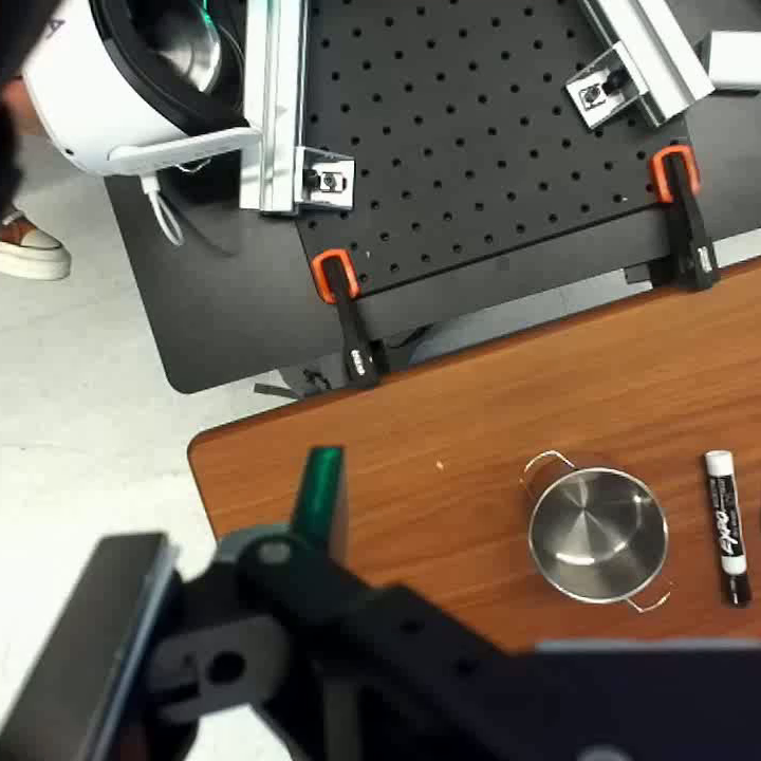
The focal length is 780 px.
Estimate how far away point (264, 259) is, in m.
0.650
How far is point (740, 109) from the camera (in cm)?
61.2
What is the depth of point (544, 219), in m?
0.630
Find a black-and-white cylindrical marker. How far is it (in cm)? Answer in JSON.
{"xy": [723, 489], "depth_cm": 60.3}
